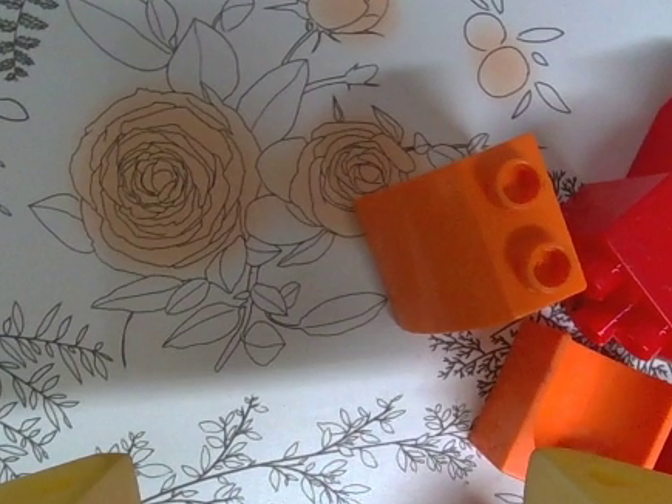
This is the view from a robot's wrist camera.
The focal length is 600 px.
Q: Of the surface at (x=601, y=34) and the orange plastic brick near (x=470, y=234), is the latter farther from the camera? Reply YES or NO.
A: NO.
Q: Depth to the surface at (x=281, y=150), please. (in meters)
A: 0.13 m.
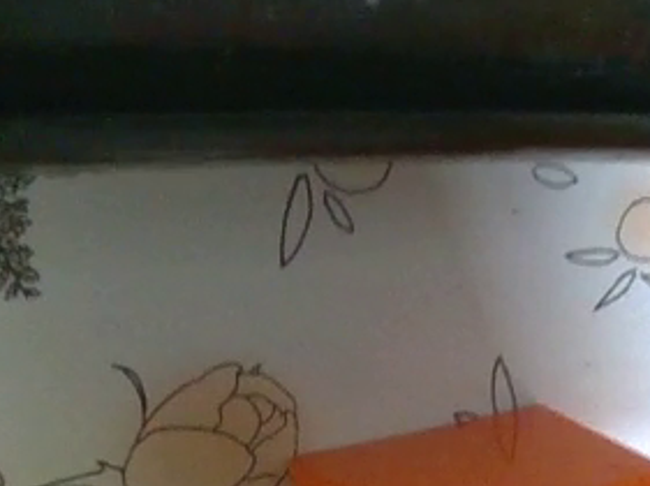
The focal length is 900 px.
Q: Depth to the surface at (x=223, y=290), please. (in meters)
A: 0.10 m.
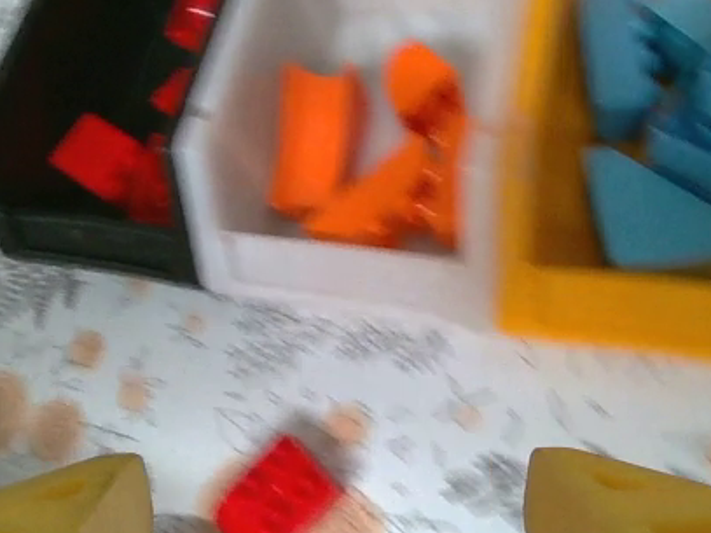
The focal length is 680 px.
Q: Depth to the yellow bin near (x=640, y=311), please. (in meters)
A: 0.22 m.
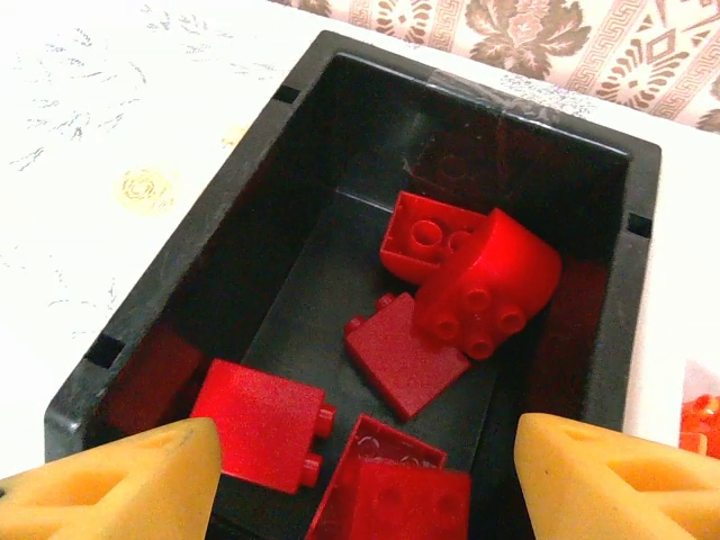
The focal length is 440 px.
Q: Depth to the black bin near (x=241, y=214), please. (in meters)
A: 0.12 m.
